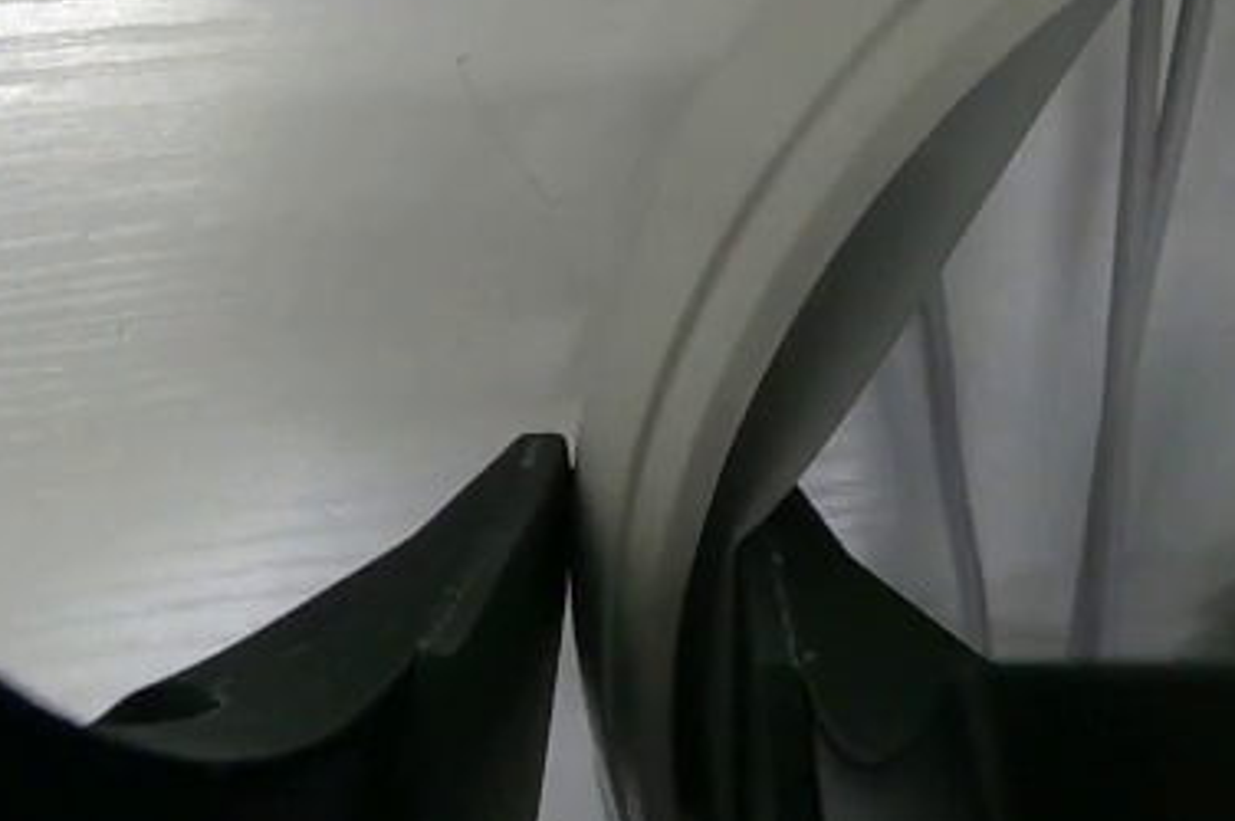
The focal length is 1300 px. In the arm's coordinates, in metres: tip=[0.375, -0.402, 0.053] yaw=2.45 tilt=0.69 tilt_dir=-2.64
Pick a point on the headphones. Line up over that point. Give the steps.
Headphones: at (842, 149)
Spot straight below the gripper: (640, 471)
Error right in the image ≈ 0.007 m
Error up in the image ≈ 0.042 m
Image right, in the arm's axes = (cos(yaw), sin(yaw)) = (cos(2.45), sin(2.45)) = (-0.770, 0.638)
Image up, in the arm's axes = (-sin(yaw), cos(yaw)) = (-0.638, -0.770)
Move = error right · image right + error up · image up = 0.007 · (-0.770, 0.638) + 0.042 · (-0.638, -0.770) = (-0.032, -0.028) m
Goal = tip + move = (0.375, -0.402) + (-0.032, -0.028) = (0.343, -0.430) m
Length of the move = √((-0.032)² + (-0.028)²) = 0.043 m
Lined up before moving (within 0.02 m)? 0.043 ≥ 0.02, so no
